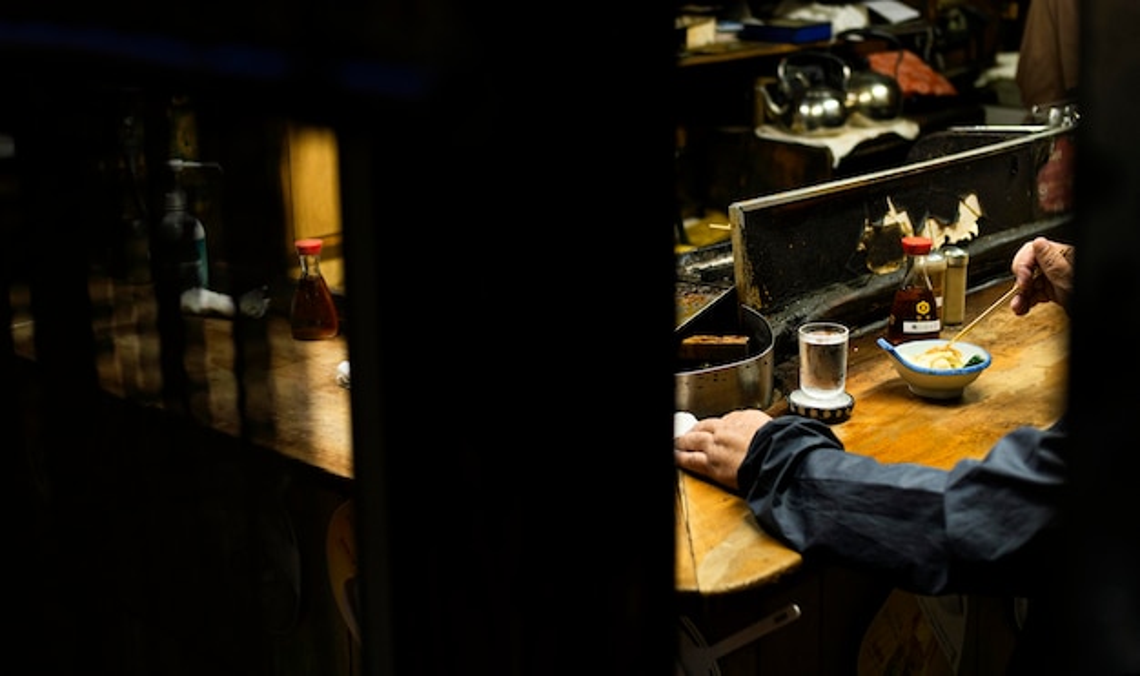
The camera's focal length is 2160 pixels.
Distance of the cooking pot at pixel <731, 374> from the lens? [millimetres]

2778 millimetres

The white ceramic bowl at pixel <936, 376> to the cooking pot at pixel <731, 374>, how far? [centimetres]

28.7 centimetres

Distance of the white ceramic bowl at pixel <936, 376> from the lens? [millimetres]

2851 millimetres

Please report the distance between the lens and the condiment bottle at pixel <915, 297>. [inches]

119.5 inches

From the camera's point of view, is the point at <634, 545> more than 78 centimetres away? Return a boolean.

true

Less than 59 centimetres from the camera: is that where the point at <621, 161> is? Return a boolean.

false

